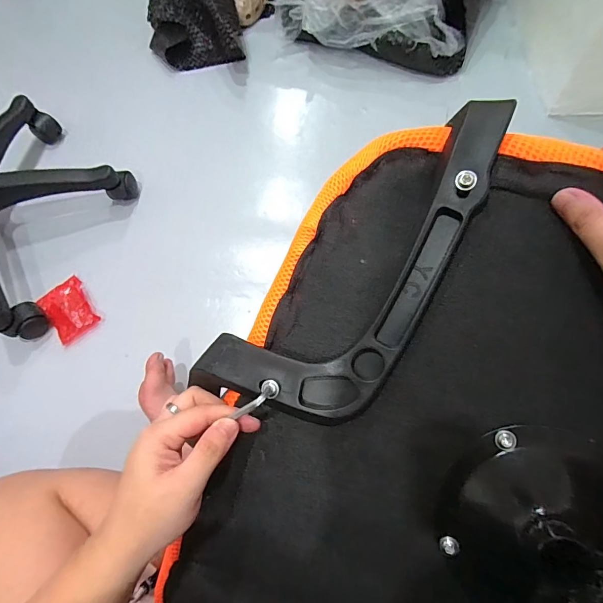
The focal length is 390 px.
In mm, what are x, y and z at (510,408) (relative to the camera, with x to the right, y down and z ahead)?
(139, 71, 255)

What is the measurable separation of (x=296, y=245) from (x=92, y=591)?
257mm

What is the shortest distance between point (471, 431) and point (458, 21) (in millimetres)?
938

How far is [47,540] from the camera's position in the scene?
0.337m

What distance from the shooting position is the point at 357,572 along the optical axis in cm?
27.9

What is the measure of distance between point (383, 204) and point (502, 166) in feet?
0.265

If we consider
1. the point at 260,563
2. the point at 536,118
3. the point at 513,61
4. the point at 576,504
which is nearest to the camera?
the point at 576,504

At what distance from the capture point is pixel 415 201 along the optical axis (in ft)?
0.886

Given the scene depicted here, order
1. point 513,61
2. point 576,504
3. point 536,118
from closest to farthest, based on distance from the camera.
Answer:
point 576,504, point 536,118, point 513,61

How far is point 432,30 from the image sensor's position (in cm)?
83.1

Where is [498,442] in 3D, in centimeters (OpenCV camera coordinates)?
(13.0, 9.3, 25.1)

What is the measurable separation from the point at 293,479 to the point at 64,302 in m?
0.539

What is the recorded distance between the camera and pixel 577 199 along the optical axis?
0.769ft

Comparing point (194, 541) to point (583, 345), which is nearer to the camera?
point (583, 345)

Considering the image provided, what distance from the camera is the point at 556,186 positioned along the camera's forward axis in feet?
0.814

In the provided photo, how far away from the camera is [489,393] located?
25.9 centimetres

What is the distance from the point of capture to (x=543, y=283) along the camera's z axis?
25.3 cm

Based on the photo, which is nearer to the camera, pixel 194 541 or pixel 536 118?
pixel 194 541

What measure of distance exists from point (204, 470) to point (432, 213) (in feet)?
0.736

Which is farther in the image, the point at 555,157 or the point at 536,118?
the point at 536,118

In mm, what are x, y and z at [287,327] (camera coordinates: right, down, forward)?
(-11, 20, 293)

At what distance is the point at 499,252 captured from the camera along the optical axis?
0.261m

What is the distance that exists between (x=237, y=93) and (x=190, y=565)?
888 millimetres
